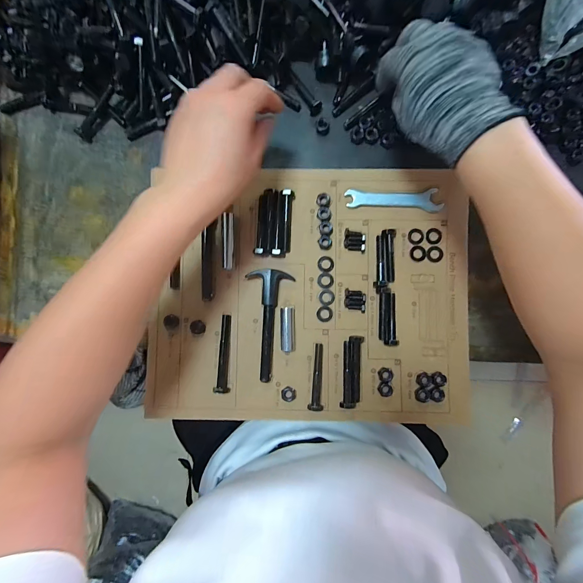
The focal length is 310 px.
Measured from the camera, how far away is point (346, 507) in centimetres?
22.3

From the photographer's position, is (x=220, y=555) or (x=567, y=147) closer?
(x=220, y=555)

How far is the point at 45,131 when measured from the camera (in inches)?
15.39

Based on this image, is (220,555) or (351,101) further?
(351,101)

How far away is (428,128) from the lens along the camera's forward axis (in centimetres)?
26.7

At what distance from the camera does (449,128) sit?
254 millimetres

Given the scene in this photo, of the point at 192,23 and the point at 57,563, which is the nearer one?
the point at 57,563

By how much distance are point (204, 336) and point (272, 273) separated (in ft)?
0.37

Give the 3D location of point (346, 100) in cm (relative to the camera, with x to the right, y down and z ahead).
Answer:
(6.7, -23.2, 37.8)

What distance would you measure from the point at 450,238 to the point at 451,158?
128 mm

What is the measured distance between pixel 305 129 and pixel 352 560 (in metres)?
0.41

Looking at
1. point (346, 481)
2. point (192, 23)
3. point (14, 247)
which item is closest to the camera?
point (346, 481)

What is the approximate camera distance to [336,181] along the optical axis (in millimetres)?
373

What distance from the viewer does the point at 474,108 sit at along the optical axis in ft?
0.80

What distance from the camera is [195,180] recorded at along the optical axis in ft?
0.82

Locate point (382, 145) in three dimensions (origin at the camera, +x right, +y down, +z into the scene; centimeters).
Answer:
(11.2, -17.7, 37.5)

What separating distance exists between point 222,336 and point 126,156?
10.07 inches

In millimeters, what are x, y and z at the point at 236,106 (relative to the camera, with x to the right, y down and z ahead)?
(-44, -149, 252)

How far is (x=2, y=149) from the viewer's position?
395 millimetres

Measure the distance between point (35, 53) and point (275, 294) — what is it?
37.5 centimetres

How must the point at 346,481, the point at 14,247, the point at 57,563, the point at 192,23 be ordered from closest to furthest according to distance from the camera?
the point at 57,563 < the point at 346,481 < the point at 192,23 < the point at 14,247

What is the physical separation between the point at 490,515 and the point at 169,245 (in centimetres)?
68.6

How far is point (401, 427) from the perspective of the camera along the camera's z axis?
1.394 feet
